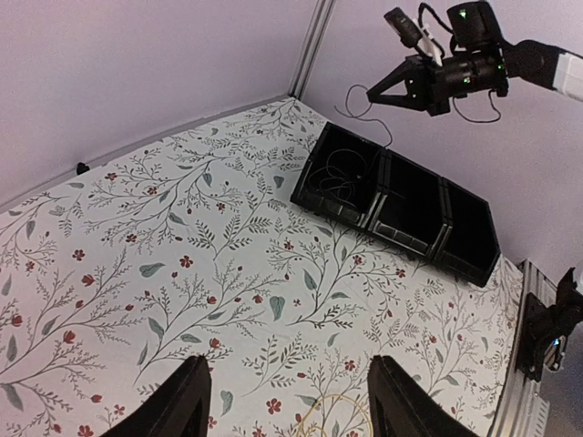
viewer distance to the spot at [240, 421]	26 cm
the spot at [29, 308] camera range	26 cm
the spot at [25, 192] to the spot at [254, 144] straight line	41 cm
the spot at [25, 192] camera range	36 cm
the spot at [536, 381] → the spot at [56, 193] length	83 cm
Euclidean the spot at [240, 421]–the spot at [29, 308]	27 cm
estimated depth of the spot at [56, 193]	37 cm
